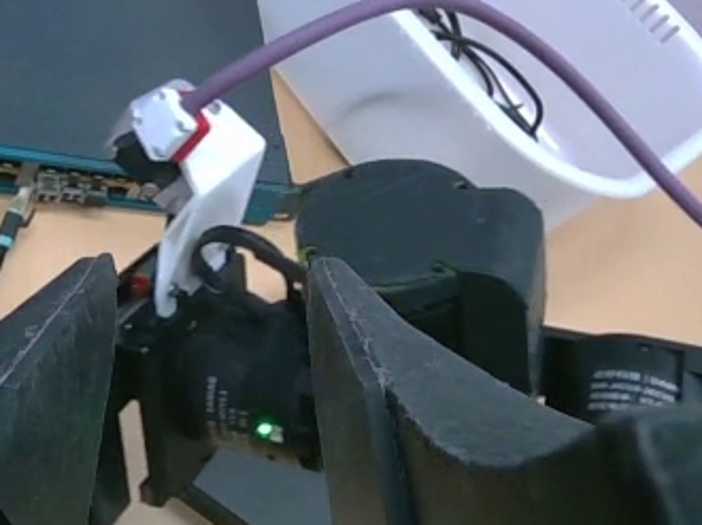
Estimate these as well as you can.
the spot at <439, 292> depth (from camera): 22.8 centimeters.
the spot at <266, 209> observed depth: 53.6 centimeters.
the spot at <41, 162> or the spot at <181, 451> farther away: The spot at <41, 162>.
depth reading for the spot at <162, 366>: 29.4 centimeters.
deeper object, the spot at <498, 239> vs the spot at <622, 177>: The spot at <622, 177>.
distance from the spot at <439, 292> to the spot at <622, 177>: 47.9 centimeters.
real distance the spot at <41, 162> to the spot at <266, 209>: 14.9 centimeters.
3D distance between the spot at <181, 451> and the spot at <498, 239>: 15.2 centimeters.
